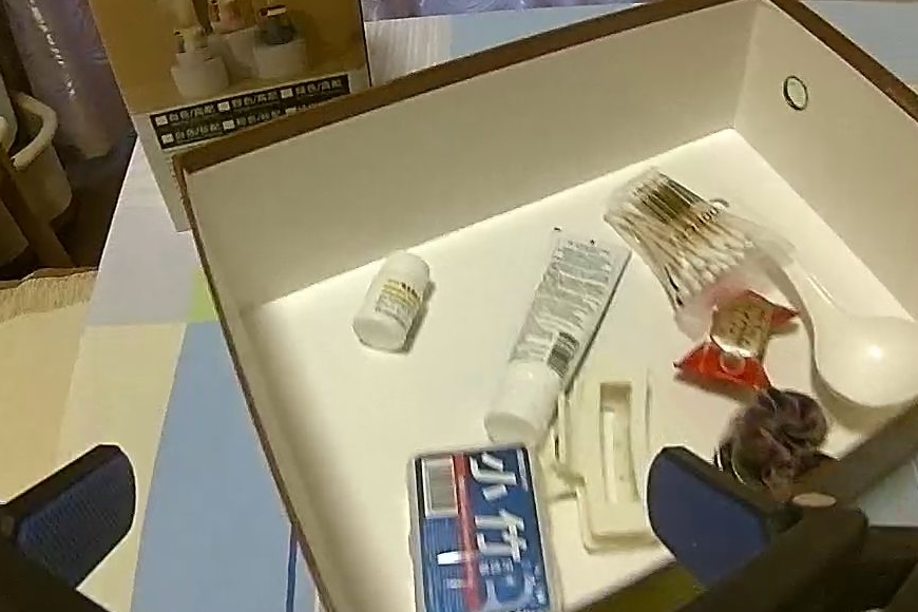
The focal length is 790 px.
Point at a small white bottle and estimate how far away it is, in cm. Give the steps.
Pixel: (397, 300)
Edges: (374, 349), (417, 255)
Size in the image = √((417 - 374)² + (349 - 255)²) = 103 px
Physical size ≈ 5.3 cm
Distance from the camera = focal length × physical size / size in the image = 790 × 5.3 / 103 = 40.7 cm
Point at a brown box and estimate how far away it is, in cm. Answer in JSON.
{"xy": [885, 158], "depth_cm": 35.6}
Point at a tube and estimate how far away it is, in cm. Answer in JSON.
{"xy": [555, 335], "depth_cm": 36.8}
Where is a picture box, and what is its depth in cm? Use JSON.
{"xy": [228, 13], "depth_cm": 36.9}
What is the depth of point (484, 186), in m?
0.430
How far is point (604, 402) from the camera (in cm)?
34.5
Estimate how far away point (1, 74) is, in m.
1.423
